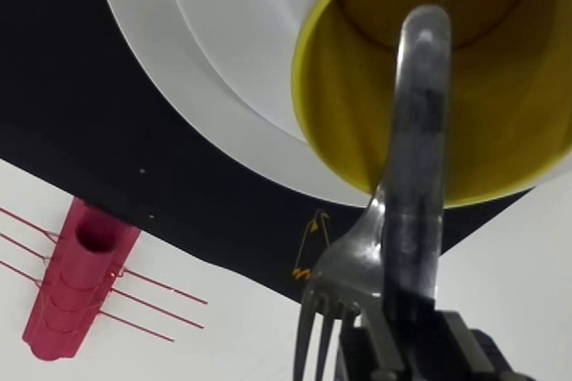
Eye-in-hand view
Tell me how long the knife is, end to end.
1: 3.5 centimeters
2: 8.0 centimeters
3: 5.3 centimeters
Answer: 2
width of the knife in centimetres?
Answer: 1.5 centimeters
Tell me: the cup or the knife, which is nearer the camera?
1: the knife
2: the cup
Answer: 1
